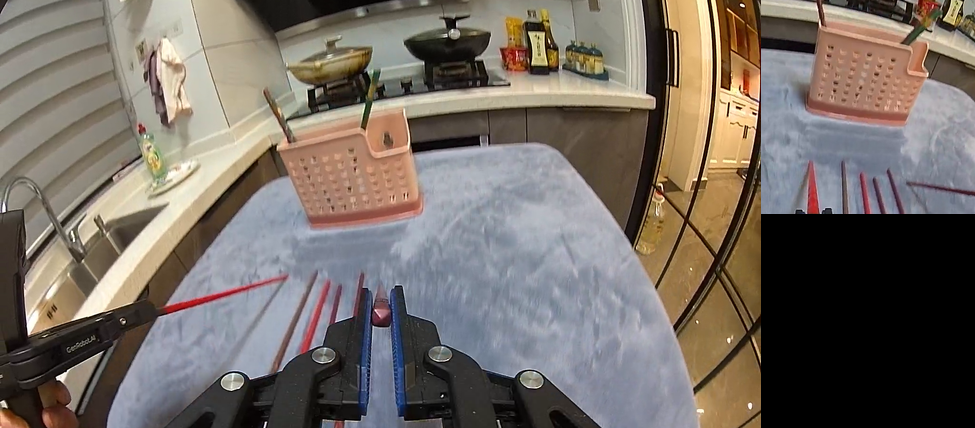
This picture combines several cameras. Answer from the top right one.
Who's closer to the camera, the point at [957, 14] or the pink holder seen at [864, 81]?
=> the pink holder seen at [864, 81]
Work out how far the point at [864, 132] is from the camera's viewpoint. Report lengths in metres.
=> 0.406 m
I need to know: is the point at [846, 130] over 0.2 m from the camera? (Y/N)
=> Y
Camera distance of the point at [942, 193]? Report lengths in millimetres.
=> 348 mm
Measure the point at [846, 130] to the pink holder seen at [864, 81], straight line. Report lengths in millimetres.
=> 81 mm
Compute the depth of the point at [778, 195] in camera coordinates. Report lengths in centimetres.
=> 26.1 cm
